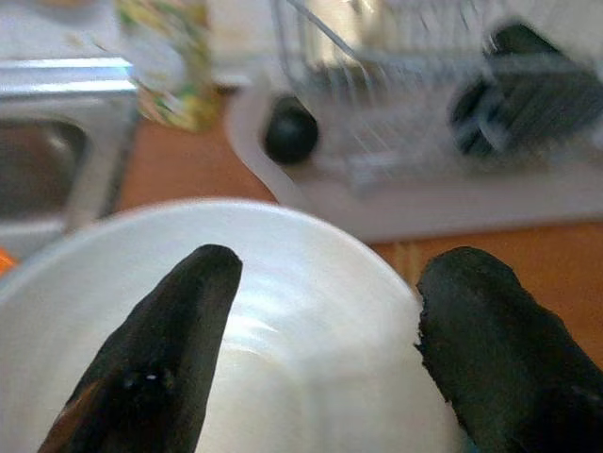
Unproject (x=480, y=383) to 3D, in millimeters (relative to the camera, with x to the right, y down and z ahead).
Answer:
(33, 29, 70)

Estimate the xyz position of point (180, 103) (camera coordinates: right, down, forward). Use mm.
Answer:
(-117, -118, 369)

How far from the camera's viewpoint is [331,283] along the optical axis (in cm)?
16.8

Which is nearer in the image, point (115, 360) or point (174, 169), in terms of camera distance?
point (115, 360)

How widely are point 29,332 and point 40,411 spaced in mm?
29

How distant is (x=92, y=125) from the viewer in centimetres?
37.9

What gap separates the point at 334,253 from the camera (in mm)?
167

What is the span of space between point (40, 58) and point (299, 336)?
0.468 metres

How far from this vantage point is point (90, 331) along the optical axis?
0.535ft

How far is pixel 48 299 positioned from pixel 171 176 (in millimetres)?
187

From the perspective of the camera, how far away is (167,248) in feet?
0.585

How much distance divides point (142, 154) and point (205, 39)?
129 millimetres

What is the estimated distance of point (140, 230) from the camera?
173mm

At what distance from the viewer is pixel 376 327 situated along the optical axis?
149 millimetres

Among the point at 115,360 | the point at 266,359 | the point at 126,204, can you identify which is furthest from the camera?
the point at 126,204

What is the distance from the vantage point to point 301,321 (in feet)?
0.579

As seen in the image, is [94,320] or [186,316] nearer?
[186,316]

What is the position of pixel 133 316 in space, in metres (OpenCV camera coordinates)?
(-0.031, 0.017, 0.070)

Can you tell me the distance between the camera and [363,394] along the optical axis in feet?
0.473

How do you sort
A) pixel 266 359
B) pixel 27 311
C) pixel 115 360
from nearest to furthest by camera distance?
pixel 115 360, pixel 27 311, pixel 266 359

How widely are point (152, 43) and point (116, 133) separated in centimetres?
9.3

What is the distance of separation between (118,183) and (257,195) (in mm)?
121

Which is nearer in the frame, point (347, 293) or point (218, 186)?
point (347, 293)
